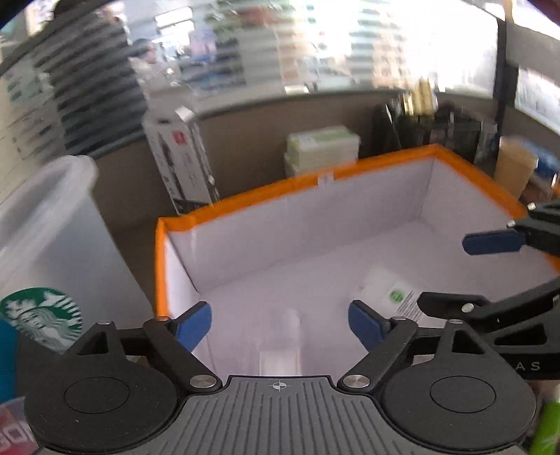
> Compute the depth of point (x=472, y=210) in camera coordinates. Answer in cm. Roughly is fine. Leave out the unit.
21
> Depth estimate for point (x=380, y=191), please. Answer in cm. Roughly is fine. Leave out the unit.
25
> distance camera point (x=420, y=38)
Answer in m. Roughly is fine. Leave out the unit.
0.28
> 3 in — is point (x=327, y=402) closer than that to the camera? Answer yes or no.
Yes.
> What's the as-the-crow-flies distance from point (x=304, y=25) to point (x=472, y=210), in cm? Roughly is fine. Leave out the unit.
30
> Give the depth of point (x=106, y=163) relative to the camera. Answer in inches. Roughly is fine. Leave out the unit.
12
